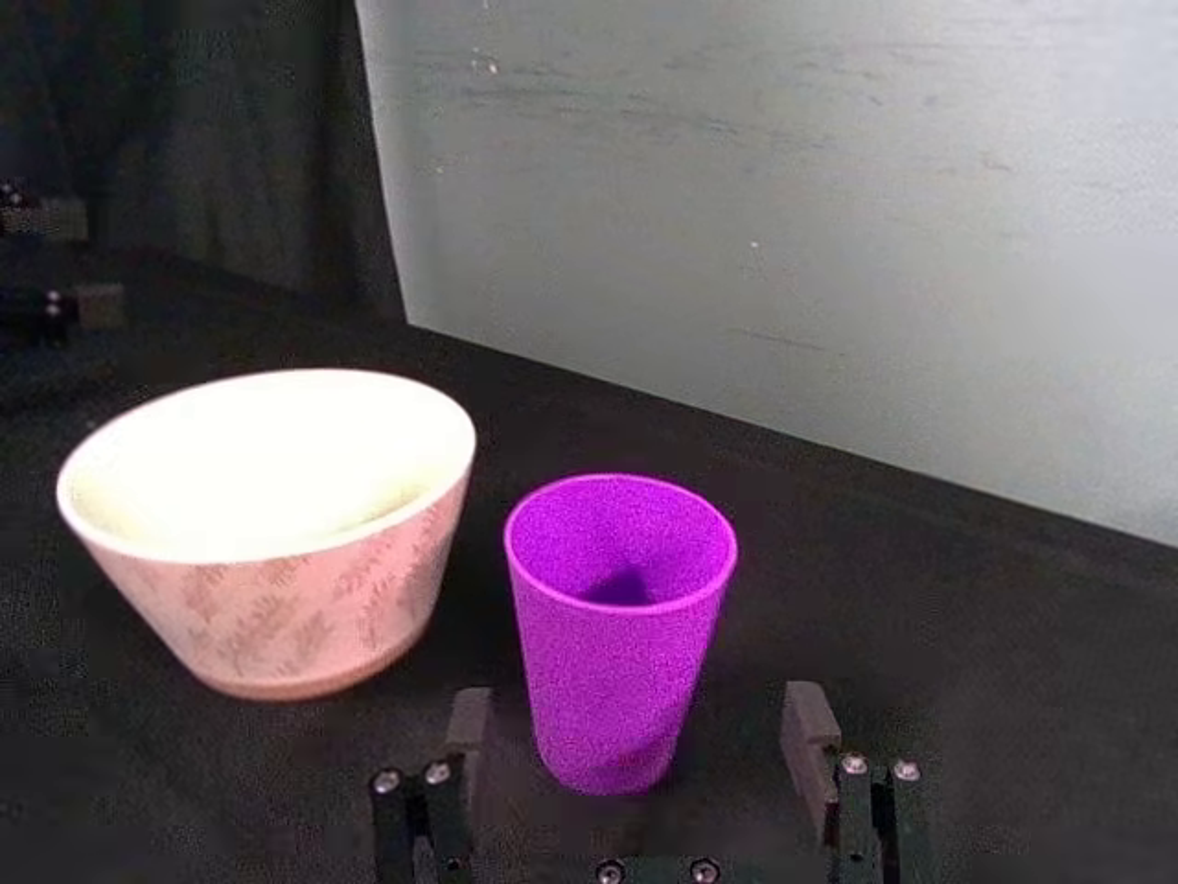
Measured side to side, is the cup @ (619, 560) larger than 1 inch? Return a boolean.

True

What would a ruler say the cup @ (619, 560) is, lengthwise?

3.9 inches.

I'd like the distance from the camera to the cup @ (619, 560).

9.3 inches.

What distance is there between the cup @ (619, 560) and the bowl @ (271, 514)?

6.3 inches.

